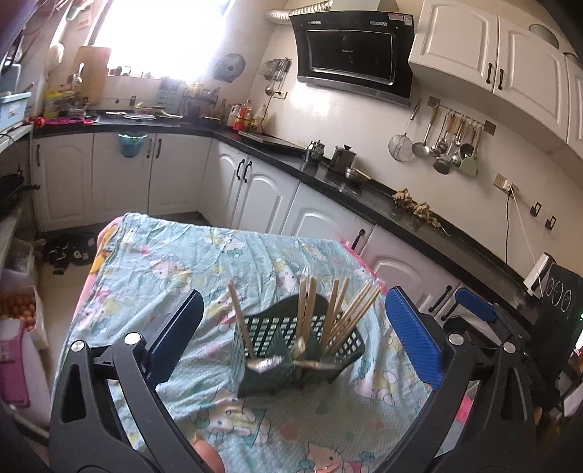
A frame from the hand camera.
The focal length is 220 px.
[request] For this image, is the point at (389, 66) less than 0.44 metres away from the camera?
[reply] No
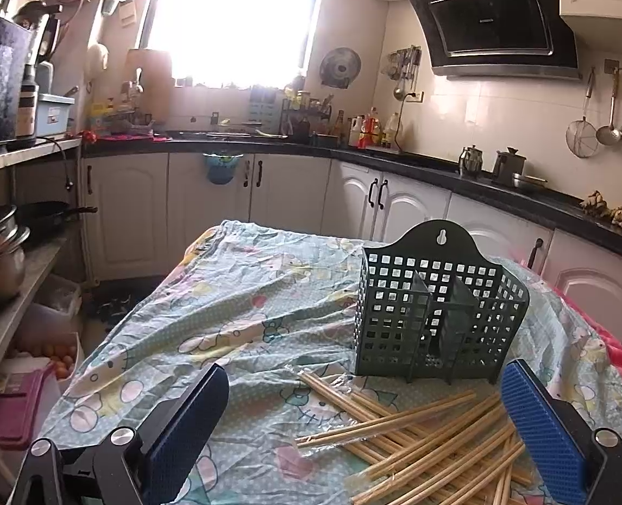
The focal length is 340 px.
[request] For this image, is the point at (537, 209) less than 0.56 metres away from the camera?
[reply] No
